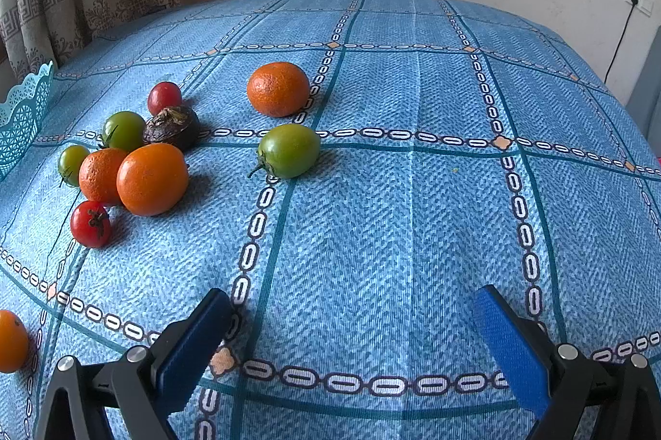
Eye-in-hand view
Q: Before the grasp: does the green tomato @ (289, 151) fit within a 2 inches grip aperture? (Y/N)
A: Y.
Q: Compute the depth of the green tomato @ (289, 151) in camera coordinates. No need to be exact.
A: 5 inches.
